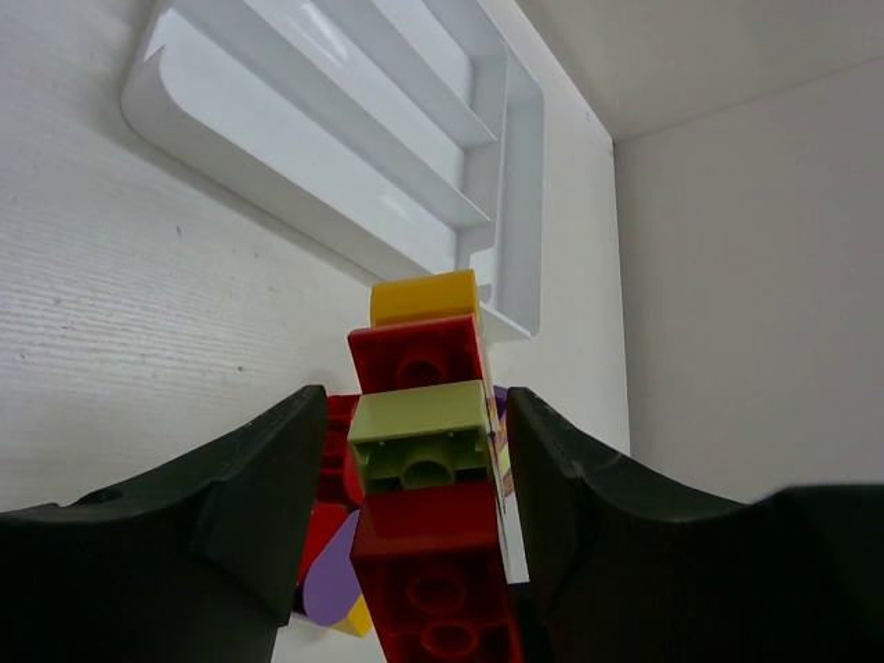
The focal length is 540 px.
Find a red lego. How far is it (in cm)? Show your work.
Pixel: (428, 565)
Edges: (362, 589), (503, 570)
Size in the image = √((503 - 362)² + (589 - 570)²) = 142 px
Actual size ≈ 3.1 cm
Depth = focal length · actual size / size in the image = 540 · 3.1 / 142 = 11.8 cm
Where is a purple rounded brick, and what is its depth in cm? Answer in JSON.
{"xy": [333, 593], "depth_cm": 26.8}
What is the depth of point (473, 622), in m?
0.117
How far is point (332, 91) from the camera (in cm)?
31.3
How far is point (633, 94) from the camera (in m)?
0.797
